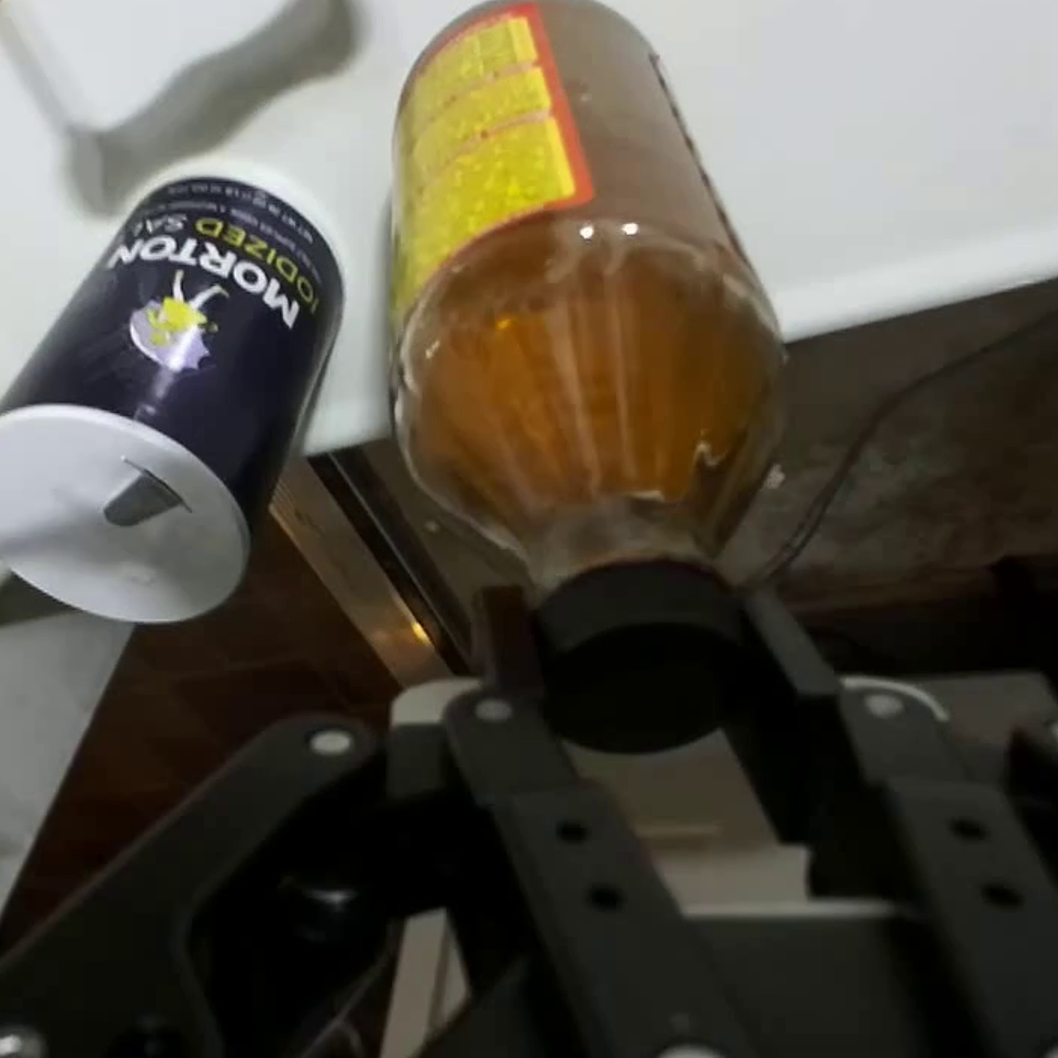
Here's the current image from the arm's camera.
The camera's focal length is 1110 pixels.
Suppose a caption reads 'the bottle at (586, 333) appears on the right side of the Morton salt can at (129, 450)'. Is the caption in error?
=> no
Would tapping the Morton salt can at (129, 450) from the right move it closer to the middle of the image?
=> no
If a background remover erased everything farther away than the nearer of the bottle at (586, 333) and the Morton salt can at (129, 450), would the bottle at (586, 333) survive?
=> yes
